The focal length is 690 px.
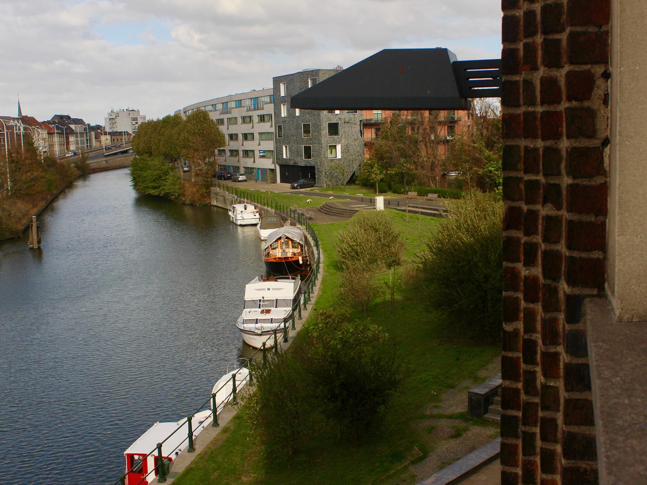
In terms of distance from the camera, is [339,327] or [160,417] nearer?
[339,327]

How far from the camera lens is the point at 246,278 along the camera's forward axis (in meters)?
35.6

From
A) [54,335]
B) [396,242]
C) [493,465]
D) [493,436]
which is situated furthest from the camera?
[396,242]

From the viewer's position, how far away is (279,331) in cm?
2312

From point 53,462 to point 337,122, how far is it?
51647 mm

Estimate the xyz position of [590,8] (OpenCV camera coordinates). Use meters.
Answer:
(1.08, -0.95, 2.80)

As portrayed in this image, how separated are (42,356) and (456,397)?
16.3m

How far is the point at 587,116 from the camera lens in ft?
9.49

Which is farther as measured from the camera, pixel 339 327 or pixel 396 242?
pixel 396 242

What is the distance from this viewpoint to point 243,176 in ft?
261

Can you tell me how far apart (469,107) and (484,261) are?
45.1 ft

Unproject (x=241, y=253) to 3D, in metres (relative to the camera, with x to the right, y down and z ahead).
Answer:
(-5.05, 0.66, 42.71)

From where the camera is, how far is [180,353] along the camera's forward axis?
24274 mm

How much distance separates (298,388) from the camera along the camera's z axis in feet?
45.5

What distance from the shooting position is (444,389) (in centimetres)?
1544

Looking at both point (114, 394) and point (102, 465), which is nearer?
point (102, 465)

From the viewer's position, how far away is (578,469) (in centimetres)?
268

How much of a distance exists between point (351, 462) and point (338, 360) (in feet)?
6.47

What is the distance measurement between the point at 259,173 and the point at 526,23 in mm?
76196

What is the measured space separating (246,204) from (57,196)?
107 feet

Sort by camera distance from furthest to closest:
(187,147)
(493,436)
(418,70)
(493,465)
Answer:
(187,147), (493,436), (493,465), (418,70)

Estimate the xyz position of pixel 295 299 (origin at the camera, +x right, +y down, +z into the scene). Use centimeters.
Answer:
(-117, 238, 2913)

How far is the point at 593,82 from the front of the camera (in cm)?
288
